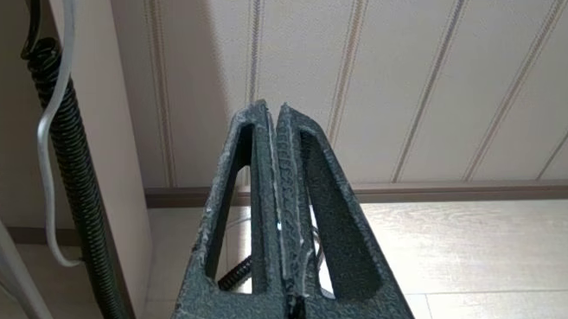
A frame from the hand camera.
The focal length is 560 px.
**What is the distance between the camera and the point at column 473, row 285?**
90.5 cm

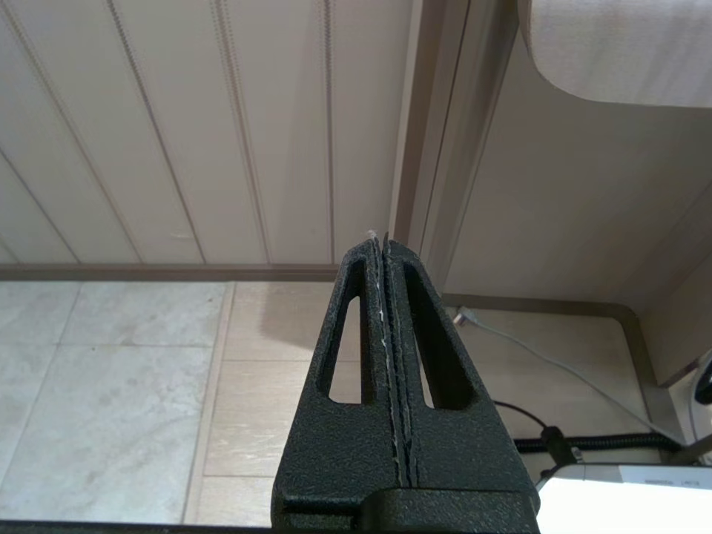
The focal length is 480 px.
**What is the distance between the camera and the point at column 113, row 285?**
92.5 cm

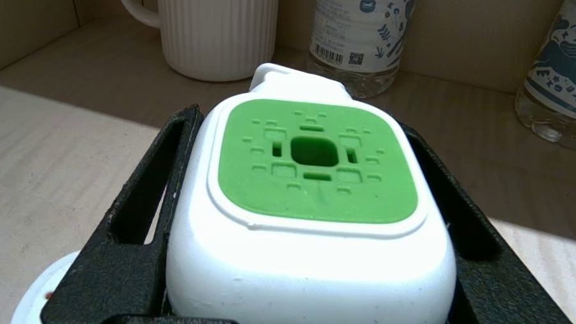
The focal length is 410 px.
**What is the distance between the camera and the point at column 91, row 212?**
19.8 cm

